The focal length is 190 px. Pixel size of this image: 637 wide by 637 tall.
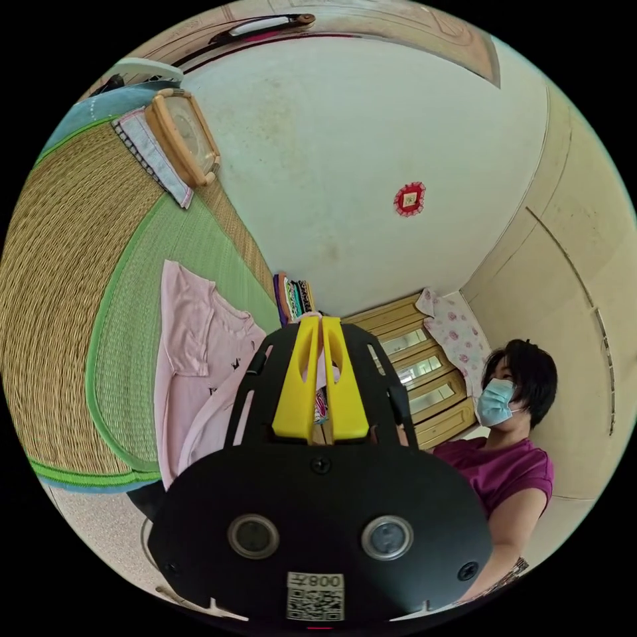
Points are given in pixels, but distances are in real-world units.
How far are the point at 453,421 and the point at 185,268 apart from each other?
3168mm

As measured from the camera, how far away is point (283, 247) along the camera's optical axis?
1.447 meters

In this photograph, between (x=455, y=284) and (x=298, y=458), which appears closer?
(x=298, y=458)

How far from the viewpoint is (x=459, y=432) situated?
1940 millimetres

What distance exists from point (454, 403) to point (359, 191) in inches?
111.45

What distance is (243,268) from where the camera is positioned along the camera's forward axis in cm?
96.1

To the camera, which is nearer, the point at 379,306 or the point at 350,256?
the point at 350,256

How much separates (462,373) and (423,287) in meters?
1.515

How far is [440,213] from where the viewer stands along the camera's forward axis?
1.436 m

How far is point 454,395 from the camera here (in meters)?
2.156

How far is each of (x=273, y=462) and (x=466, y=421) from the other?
3176 mm

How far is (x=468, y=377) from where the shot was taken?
6.889ft

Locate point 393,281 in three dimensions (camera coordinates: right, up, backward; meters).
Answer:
(1.008, 0.578, -2.405)

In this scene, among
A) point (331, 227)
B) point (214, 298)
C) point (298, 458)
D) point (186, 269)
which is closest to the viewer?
point (298, 458)

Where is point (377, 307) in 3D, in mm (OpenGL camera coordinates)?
(928, 251, -2916)

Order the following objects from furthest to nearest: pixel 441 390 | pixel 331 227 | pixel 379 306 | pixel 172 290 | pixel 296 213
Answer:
pixel 379 306 > pixel 441 390 > pixel 331 227 > pixel 296 213 > pixel 172 290

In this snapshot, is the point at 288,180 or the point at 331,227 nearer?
the point at 288,180

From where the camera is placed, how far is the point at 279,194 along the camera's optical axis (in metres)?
1.016

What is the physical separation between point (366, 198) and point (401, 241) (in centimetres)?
72.2

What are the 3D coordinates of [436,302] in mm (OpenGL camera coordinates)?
(1928, 333, -2718)

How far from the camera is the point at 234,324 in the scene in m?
0.689

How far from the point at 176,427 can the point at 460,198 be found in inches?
95.65

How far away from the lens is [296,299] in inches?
61.48
